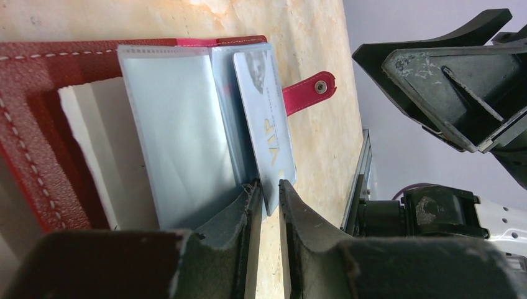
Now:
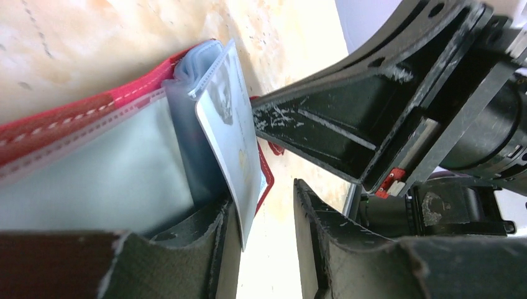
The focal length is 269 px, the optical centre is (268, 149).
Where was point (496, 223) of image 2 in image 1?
[476, 228]
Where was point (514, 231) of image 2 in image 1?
[488, 237]
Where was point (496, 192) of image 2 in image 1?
[476, 205]
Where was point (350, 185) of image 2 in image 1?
[350, 189]
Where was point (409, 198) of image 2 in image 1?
[402, 205]
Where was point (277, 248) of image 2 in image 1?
hidden
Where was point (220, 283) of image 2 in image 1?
on the gripper
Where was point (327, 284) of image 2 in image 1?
on the gripper
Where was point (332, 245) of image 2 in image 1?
on the gripper
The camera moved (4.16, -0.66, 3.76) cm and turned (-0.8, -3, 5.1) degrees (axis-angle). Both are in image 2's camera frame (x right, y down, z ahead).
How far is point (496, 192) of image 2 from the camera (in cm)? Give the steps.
In image 1: (476, 205)
Lens distortion: small
Without the rotation = (476, 205) rotated by (0.8, 3, -5.1) degrees = (503, 183)
Parallax in y = 183 - 192 = -9 px, too small to triangulate
Depth by eye ≈ 29.3 cm
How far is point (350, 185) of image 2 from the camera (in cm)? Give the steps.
In image 1: (350, 189)
Lens distortion: small
Without the rotation = (350, 189) rotated by (0.8, 3, -5.1) degrees = (369, 178)
Parallax in x = 369 - 350 = 19 px
Pixels from centre = 369 - 268 = 101 px
Depth = (focal length × move right - pixels from centre × move ahead) / parallax = (269 × 4.16 - 101 × 3.76) / 19 = (1119.04 - 379.76) / 19 = 739.28 / 19 = 38.9 cm
